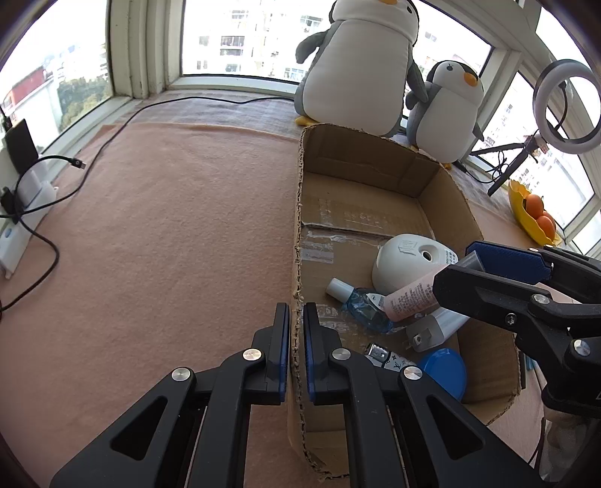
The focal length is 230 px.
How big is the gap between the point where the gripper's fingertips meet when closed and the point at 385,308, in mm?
64

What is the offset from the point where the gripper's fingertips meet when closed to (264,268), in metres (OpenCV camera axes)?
(-0.024, -0.021, 0.045)

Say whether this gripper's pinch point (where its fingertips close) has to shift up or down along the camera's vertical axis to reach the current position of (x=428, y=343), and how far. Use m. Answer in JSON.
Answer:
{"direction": "down", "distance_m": 0.031}

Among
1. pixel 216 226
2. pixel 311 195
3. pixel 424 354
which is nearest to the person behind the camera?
pixel 424 354

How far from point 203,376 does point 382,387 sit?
2.42 inches

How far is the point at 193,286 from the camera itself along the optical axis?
0.16 meters

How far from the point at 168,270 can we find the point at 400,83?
0.38m

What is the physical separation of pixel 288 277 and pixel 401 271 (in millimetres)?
83

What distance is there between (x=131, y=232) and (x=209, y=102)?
30.0cm

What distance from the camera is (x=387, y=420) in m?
0.05

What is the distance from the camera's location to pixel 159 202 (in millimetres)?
191

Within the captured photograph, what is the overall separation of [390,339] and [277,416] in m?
0.10

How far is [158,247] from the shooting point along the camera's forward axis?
16.7 centimetres

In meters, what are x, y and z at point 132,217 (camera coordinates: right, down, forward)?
(-0.154, -0.030, 0.176)

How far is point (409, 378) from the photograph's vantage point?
0.06 m

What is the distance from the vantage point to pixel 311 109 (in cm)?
30.5

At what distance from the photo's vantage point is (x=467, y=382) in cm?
13.6

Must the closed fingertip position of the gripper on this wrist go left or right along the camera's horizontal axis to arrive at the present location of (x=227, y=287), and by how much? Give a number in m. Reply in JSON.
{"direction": "left", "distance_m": 0.050}

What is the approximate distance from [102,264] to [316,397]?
192 millimetres

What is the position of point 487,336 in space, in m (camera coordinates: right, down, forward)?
(0.158, 0.071, 0.132)

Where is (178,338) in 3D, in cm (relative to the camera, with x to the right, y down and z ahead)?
(-7.9, 5.9, 13.3)

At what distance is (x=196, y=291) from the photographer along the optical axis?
154mm

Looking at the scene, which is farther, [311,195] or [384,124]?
[384,124]

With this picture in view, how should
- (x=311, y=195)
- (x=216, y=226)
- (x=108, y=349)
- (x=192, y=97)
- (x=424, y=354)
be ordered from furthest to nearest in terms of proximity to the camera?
(x=192, y=97), (x=311, y=195), (x=216, y=226), (x=424, y=354), (x=108, y=349)

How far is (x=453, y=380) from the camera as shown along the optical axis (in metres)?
0.12

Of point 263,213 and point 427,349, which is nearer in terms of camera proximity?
point 427,349

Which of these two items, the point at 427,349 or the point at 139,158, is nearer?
the point at 427,349
